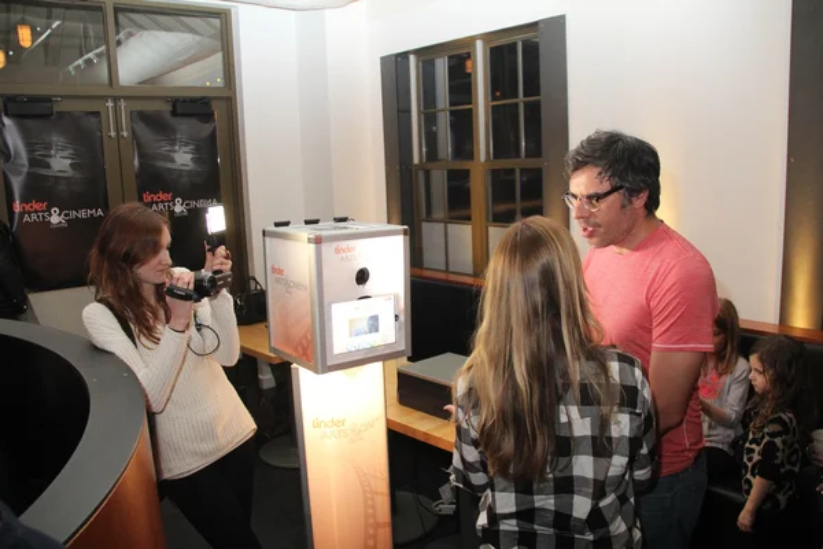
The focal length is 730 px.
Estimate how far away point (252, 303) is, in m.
4.961
